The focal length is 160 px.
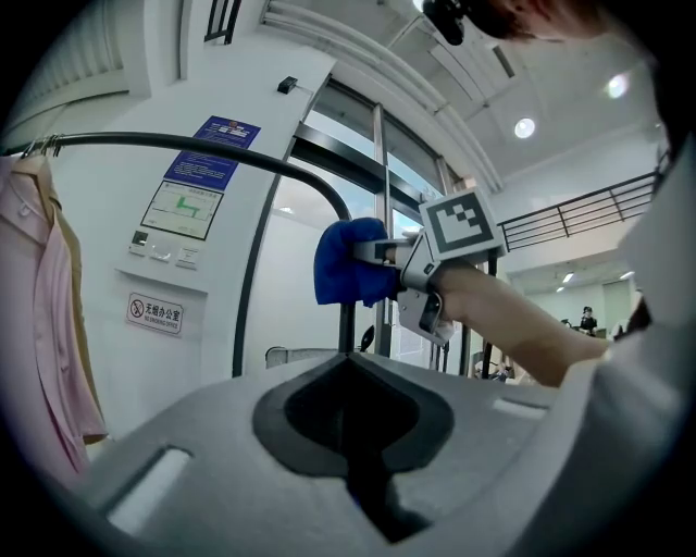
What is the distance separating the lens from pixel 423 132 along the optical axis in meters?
2.287

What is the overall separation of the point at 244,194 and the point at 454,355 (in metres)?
2.453

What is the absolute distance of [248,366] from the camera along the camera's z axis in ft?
2.405

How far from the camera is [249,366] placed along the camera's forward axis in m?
0.736

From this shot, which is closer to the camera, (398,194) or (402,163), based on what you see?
(398,194)

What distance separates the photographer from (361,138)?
1621mm

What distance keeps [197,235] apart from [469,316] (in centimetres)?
76.4

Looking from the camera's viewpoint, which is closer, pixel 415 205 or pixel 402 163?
pixel 415 205

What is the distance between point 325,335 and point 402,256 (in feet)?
3.039

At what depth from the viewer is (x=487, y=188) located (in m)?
3.307

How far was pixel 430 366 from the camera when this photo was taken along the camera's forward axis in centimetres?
143.7

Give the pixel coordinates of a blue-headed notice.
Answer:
(199, 169)

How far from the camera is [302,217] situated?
41.71 inches

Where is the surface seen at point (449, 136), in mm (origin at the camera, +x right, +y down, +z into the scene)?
(1922, -2665, 2263)

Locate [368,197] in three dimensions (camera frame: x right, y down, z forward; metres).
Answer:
(0.180, -0.734, 1.436)

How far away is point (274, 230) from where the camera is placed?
0.945 meters

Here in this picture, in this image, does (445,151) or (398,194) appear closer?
(398,194)

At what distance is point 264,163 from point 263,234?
71.3 cm
